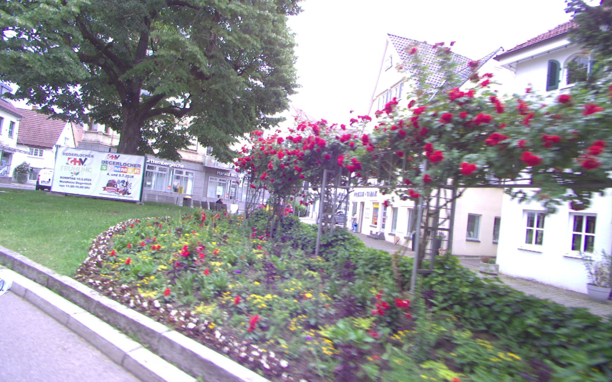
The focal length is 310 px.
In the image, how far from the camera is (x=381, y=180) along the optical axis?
4866 mm

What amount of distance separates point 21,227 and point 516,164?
788cm

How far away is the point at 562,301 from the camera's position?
829 cm

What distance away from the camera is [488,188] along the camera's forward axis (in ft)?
10.8

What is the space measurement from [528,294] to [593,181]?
303 inches

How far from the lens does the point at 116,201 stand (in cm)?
1280

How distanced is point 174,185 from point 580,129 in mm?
29794

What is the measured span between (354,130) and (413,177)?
2057 millimetres

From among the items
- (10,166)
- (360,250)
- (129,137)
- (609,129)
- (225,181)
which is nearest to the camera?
(609,129)

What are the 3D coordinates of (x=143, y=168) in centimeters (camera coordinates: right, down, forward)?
(-656, -120, 1262)

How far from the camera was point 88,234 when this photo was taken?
227 inches

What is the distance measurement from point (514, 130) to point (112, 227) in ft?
24.6

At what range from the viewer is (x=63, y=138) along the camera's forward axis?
41.6 m

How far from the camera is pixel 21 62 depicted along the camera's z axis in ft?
22.8

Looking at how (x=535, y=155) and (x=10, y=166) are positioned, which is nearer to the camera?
(x=535, y=155)

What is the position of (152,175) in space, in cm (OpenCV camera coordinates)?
(-1357, -204, 2757)

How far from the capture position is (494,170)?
119 inches

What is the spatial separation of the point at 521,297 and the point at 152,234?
352 inches

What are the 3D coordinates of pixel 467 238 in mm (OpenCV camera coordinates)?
(7569, 1770, 14912)

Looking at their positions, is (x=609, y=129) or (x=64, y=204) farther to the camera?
(x=64, y=204)

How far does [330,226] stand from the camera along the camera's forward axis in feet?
19.8

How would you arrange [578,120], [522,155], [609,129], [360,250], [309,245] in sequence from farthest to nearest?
[309,245] > [360,250] > [522,155] > [578,120] > [609,129]
